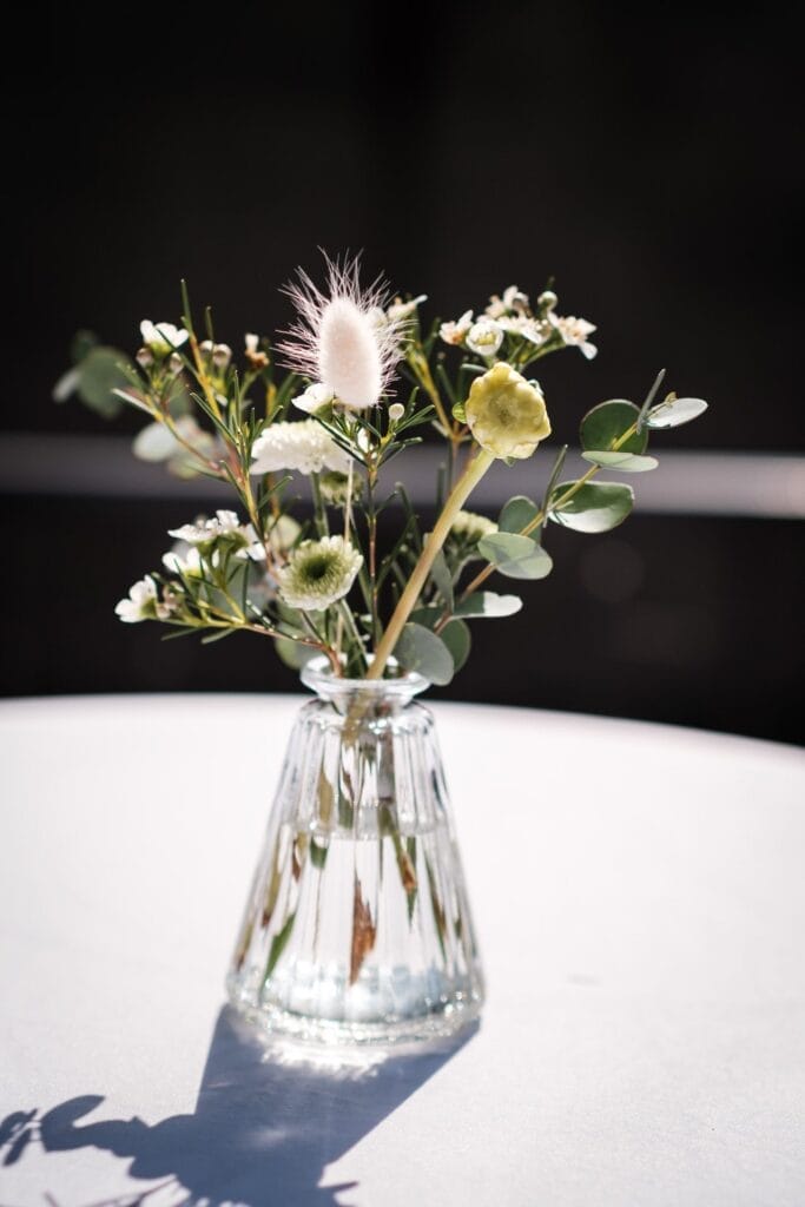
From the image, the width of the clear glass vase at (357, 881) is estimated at 6.4 cm.
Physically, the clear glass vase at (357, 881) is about 11.1 cm in length.
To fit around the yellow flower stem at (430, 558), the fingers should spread 0.5 cm.
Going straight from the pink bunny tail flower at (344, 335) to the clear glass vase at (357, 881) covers 17.2 cm.
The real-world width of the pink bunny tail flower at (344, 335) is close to 3.5 cm.
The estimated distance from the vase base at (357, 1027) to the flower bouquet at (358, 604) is 13.5 cm.
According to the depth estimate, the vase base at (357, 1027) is 61.6 cm from the camera.
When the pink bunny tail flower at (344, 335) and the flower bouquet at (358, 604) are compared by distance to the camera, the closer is the pink bunny tail flower.
